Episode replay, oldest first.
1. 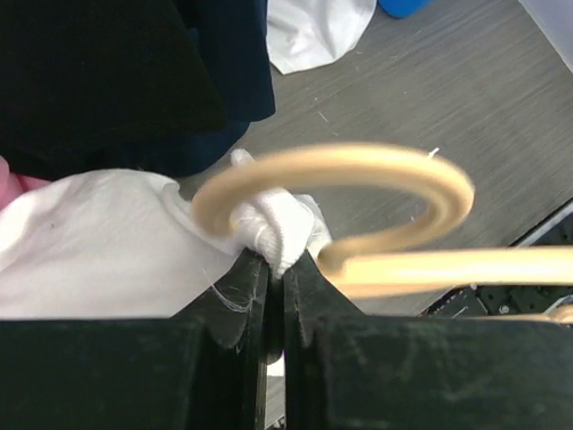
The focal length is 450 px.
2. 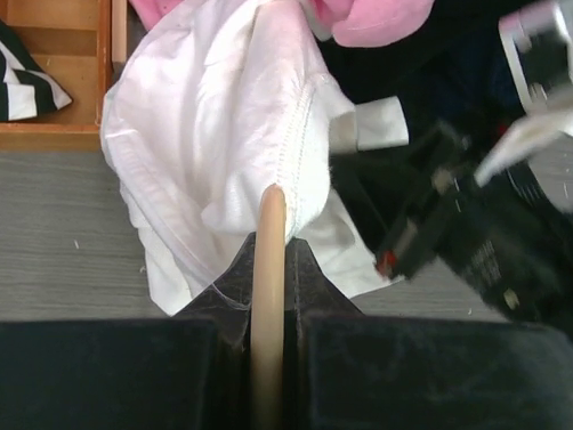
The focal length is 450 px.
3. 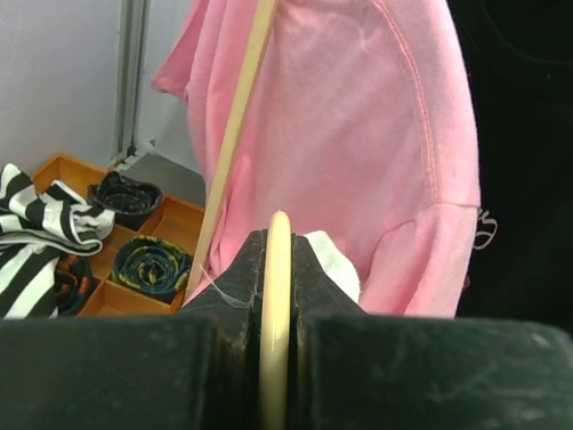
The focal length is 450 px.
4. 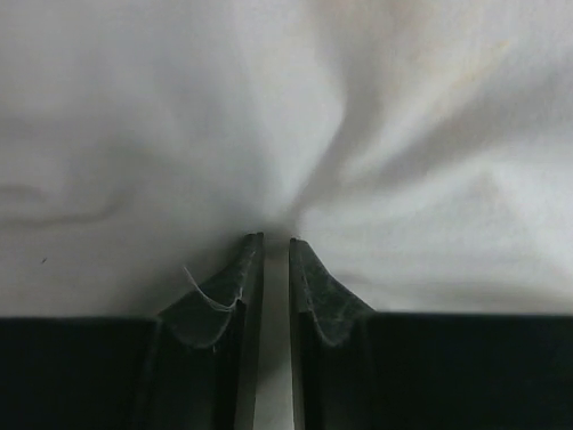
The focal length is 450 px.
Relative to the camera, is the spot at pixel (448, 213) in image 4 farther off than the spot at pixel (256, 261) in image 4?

yes

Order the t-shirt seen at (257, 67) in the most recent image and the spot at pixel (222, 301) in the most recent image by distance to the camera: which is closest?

The nearer one is the spot at pixel (222, 301) in the most recent image.

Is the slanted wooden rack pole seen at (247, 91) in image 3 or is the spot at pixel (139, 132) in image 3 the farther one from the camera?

The spot at pixel (139, 132) in image 3 is deeper.

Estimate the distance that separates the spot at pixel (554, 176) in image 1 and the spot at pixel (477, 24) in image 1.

Roughly 24 cm.

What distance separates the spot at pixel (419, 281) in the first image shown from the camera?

Approximately 16 cm.

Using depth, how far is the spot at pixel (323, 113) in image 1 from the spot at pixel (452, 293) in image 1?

~27 cm

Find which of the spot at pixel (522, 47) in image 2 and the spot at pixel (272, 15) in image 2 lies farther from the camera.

The spot at pixel (272, 15) in image 2 is more distant.

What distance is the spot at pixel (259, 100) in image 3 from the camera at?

Approximately 39 cm.

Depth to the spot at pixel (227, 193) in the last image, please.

Its depth is about 15 cm.

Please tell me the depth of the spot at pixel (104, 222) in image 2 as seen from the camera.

Somewhere near 37 cm.

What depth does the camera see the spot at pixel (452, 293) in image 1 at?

Roughly 55 cm.

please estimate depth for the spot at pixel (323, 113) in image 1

Somewhere near 57 cm.

